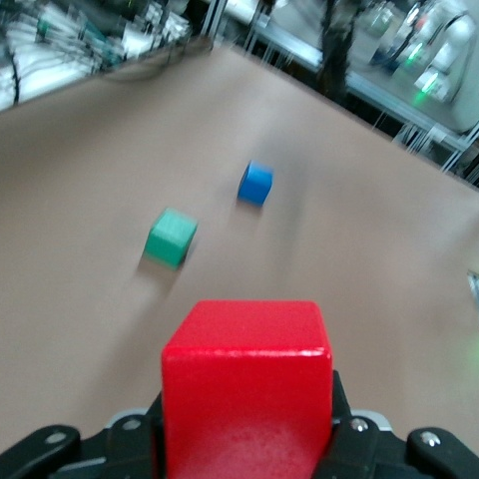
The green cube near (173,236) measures 5 centimeters across.
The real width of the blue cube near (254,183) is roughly 5 centimeters.
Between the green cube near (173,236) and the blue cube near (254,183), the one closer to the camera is the green cube.
